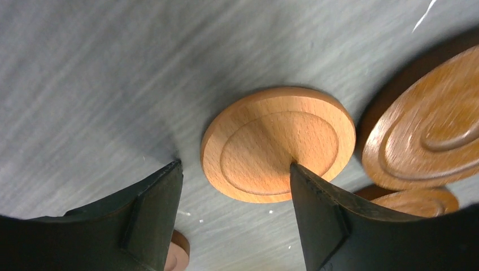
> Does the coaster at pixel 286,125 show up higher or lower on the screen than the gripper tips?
higher
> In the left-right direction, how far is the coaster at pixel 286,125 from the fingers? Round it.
3 cm right
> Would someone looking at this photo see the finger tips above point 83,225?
yes
